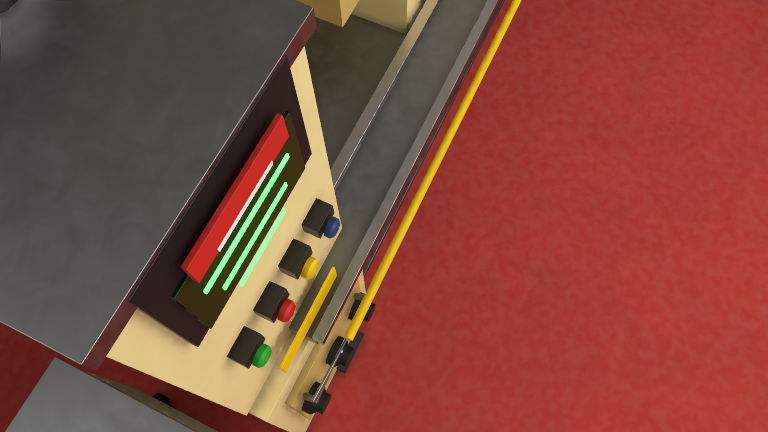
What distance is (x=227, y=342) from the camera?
4.584 ft

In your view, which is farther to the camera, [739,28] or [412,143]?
[739,28]

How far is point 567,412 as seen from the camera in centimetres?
254.5

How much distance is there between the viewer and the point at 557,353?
8.652ft

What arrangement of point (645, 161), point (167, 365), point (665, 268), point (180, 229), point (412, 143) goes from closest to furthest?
point (180, 229) → point (167, 365) → point (412, 143) → point (665, 268) → point (645, 161)

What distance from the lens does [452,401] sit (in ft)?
8.425

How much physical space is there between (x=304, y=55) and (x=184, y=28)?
8.54 inches

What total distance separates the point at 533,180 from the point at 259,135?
2104 mm

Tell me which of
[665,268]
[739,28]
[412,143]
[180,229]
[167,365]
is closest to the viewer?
[180,229]

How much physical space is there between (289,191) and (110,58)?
1.375 ft

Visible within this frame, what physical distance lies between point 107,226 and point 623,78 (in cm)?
286.3

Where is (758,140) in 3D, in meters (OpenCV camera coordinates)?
(1.805, -0.364, 3.016)

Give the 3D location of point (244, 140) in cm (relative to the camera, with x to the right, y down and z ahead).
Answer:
(-22.5, -12.2, 101.0)

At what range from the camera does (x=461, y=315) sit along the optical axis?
2.706m

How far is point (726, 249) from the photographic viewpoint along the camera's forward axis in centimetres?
280.5

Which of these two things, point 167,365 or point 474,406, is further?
point 474,406

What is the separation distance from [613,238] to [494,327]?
69.5 centimetres

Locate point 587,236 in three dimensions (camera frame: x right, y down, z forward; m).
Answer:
(0.923, 0.093, 2.838)

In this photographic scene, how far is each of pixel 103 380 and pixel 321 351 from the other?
733 millimetres

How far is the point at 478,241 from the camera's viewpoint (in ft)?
9.304

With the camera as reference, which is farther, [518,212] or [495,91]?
[495,91]

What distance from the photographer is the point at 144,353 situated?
1.036m

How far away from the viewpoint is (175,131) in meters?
0.966
